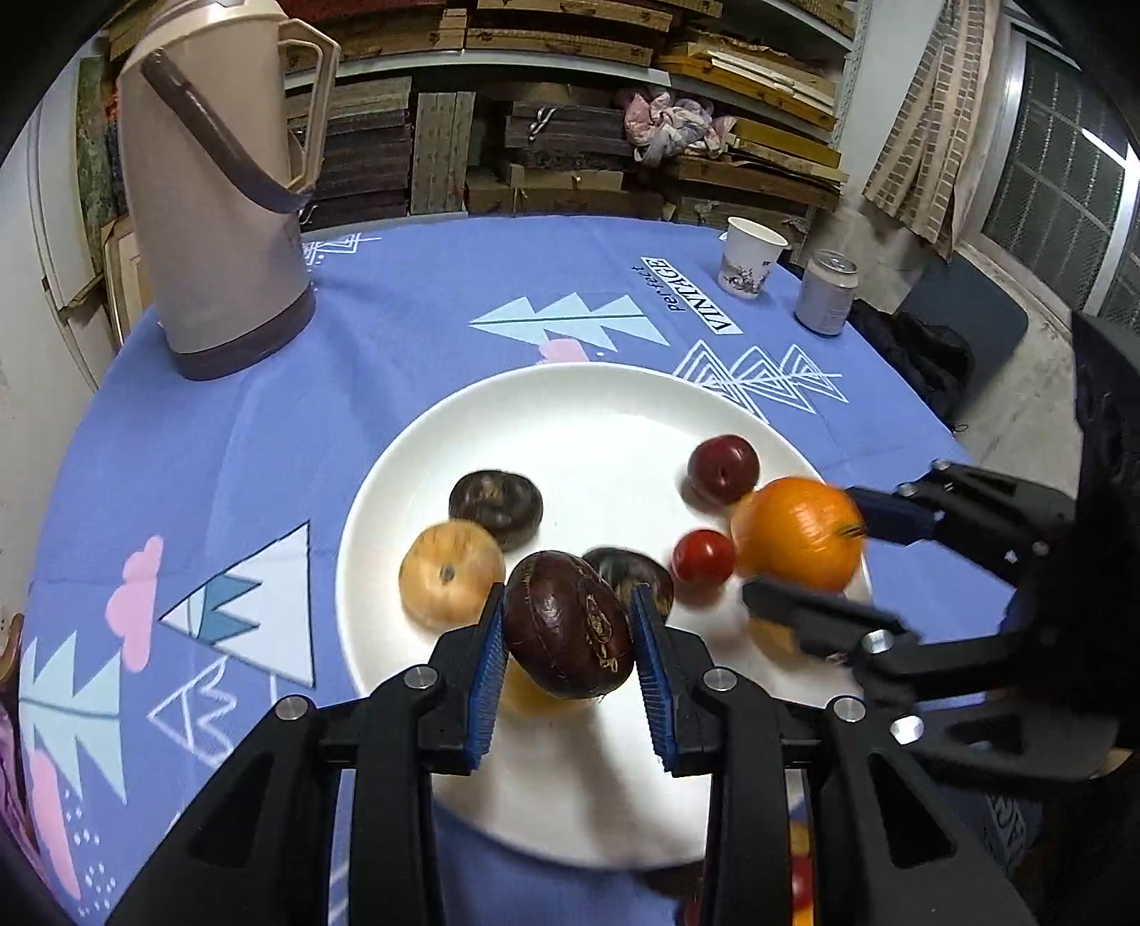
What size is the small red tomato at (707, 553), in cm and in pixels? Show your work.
True span ≈ 3.0 cm
Edge pixels: (682, 585), (723, 535)
Span in the image = √((723 - 682)² + (585 - 535)²) = 65 px
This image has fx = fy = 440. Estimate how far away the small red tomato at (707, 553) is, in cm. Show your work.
Depth = focal length · true span / span in the image = 440 · 3.0 / 65 = 20.3 cm
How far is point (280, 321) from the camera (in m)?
0.292
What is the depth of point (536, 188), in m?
1.074
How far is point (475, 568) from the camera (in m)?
0.167
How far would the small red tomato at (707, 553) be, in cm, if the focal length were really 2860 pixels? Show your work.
Depth = focal length · true span / span in the image = 2860 · 3.0 / 65 = 132.0 cm
